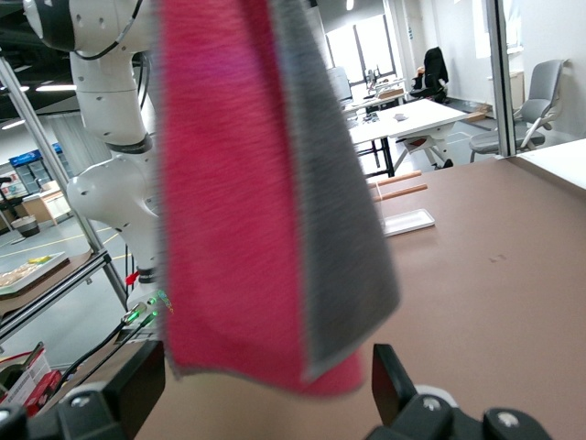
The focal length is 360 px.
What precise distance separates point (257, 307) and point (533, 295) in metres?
0.614

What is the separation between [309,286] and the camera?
0.129 metres

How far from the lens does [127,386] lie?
0.116 metres

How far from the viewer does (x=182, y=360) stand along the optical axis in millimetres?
130

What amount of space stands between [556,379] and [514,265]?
0.275 metres

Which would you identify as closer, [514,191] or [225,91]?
[225,91]

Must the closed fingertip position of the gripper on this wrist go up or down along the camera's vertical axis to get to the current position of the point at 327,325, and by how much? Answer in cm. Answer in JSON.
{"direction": "up", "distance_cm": 2.2}

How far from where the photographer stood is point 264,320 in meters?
0.130

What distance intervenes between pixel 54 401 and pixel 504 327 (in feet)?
2.679

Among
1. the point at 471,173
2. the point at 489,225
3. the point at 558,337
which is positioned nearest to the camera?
the point at 558,337

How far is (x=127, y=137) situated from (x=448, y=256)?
2.304ft

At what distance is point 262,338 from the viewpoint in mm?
130

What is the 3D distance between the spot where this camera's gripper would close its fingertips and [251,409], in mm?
435

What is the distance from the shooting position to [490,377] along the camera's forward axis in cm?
46.6

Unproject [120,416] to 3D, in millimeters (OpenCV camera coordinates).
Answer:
(-56, 62, 112)

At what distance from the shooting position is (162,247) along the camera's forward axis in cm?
12.8

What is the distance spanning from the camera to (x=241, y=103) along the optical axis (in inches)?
5.07

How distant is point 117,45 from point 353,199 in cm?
61.2

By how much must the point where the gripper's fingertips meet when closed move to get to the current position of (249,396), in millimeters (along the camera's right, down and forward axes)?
(-61, 216, 393)

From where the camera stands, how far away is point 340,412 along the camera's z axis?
48.3cm

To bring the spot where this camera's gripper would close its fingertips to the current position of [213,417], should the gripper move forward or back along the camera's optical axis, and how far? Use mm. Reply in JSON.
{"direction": "forward", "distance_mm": 374}

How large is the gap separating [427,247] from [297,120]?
30.41 inches

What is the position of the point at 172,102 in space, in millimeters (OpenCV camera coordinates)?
(-43, -42, 125)

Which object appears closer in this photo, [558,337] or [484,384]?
[484,384]

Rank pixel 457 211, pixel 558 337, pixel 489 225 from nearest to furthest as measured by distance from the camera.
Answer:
1. pixel 558 337
2. pixel 489 225
3. pixel 457 211

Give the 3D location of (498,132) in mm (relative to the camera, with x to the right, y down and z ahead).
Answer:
(716, -314, 1237)

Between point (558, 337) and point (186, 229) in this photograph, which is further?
point (558, 337)
